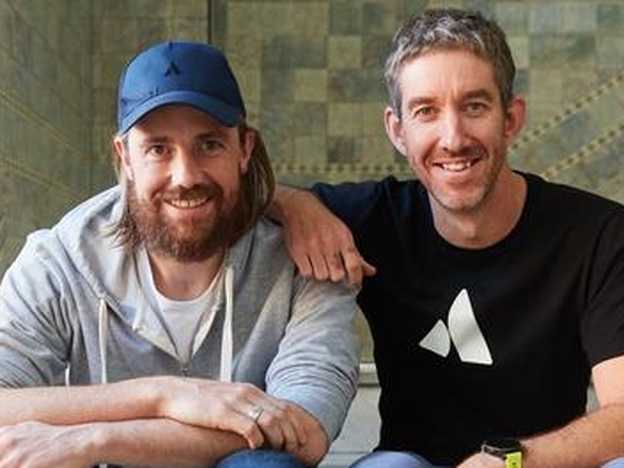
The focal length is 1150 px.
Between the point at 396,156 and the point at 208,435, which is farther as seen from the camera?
the point at 396,156

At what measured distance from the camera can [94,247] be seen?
6.10 ft

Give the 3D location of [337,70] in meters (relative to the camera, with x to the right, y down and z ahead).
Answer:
(0.11, -0.68, 4.79)

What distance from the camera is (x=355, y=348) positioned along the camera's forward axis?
1851mm

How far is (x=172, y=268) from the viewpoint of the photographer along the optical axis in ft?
6.13

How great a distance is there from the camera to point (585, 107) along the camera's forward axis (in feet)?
15.8

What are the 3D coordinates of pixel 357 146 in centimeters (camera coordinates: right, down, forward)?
(19, -37, 482)

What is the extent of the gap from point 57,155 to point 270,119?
46.5 inches

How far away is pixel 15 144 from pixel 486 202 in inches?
61.9

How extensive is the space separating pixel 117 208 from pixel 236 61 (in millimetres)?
2956

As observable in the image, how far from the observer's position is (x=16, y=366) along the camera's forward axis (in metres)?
1.74

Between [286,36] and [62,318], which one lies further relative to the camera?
[286,36]

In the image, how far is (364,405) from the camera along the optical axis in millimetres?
2797

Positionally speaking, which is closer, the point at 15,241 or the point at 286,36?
the point at 15,241

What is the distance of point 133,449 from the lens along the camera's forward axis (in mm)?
1591

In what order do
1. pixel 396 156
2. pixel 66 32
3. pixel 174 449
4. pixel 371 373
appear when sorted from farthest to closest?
pixel 396 156, pixel 66 32, pixel 371 373, pixel 174 449

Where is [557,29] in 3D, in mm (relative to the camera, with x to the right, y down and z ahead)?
(1012, -844, 4765)

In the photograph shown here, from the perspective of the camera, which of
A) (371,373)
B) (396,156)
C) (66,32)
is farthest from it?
(396,156)

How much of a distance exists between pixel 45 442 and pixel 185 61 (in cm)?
62

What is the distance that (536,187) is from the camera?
196 cm

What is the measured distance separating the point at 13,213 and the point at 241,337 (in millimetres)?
1333

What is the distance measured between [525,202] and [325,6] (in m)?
2.97

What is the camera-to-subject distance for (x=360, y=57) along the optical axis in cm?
479
